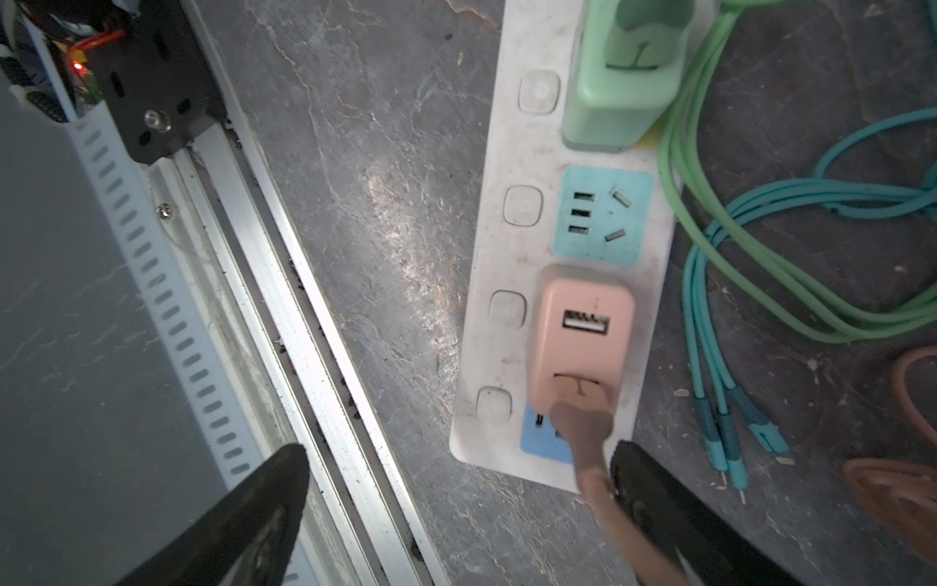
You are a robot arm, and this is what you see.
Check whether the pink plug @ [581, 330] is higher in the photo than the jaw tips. Yes.
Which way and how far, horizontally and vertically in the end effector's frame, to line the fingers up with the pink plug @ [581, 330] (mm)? Right 37 mm and up 32 mm.
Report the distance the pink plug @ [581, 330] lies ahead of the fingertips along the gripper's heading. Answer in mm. 18 mm.
